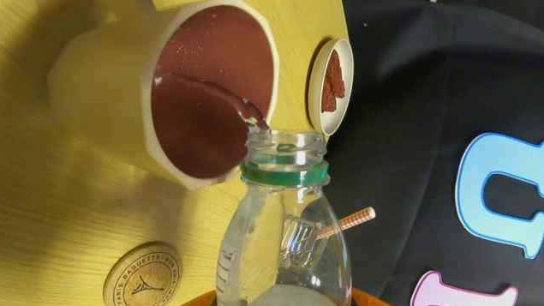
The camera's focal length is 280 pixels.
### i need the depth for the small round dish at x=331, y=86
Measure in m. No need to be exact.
Maybe 0.51 metres.

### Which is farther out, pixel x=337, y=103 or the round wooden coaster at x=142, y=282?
Pixel x=337, y=103, it's more distant.

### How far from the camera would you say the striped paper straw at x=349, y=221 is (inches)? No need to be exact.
11 inches.

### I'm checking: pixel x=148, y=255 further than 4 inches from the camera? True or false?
True

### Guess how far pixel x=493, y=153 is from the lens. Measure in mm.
Depth: 537 millimetres.

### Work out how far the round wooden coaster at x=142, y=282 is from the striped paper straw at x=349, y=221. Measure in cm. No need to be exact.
22 centimetres or so.

